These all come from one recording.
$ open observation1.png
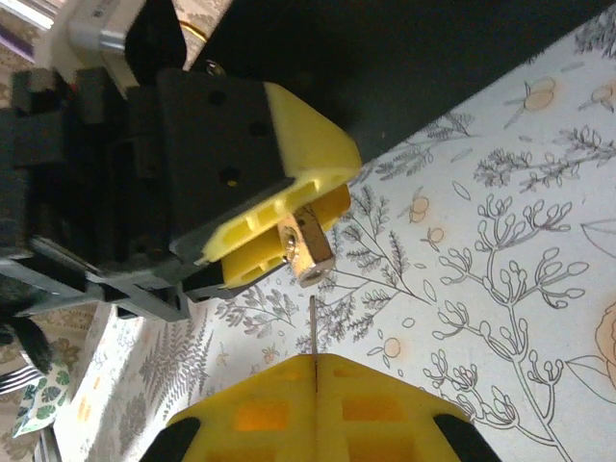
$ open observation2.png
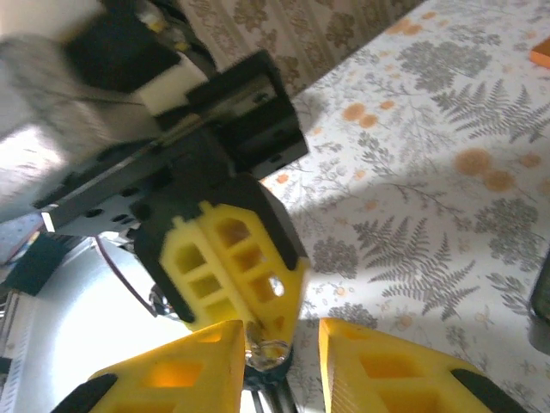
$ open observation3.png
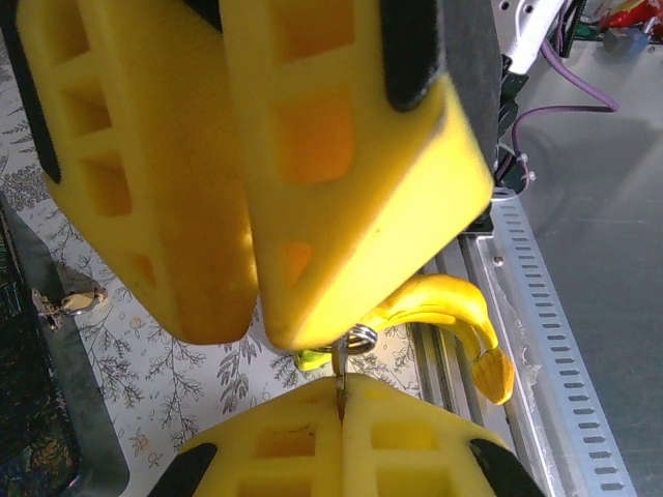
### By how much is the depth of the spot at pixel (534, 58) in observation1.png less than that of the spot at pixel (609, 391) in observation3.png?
18.8 cm.

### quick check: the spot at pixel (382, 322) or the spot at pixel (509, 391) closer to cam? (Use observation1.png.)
The spot at pixel (509, 391).

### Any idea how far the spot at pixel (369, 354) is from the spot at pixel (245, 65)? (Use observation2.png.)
10.0 cm.

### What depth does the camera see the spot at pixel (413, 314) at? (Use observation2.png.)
34.5 cm.

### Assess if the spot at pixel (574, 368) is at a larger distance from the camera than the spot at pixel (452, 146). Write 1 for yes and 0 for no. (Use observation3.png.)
1

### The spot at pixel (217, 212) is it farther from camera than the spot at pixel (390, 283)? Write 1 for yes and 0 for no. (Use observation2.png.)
0

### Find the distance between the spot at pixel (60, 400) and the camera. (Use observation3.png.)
22.8 cm.

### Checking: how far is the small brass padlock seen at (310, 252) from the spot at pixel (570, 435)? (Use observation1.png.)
9.6 cm.

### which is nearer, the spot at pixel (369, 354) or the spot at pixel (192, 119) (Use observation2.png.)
The spot at pixel (369, 354).

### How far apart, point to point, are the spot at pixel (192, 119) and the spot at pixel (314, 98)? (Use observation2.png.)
55.3 cm.

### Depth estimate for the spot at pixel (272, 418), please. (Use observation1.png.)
7.3 cm.

